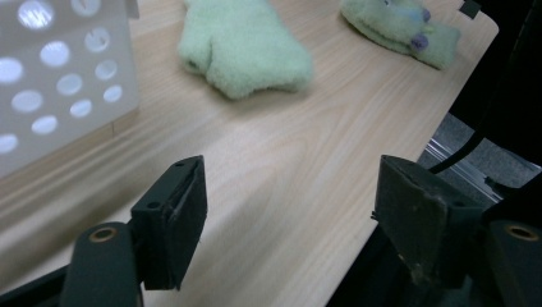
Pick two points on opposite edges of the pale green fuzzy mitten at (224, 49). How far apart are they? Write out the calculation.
True size ≈ 8.1 cm
Opposite edges: (178, 49), (304, 49)
Size in the image = 304 - 178 = 126 px
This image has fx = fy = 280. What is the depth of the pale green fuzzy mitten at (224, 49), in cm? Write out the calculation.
Depth = focal length * true size / size in the image = 280 * 8.1 / 126 = 18.0 cm
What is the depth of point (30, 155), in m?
0.119
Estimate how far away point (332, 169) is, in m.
0.166
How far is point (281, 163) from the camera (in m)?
0.160
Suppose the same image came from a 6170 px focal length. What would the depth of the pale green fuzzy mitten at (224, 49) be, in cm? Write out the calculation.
Depth = focal length * true size / size in the image = 6170 * 8.1 / 126 = 396.6 cm
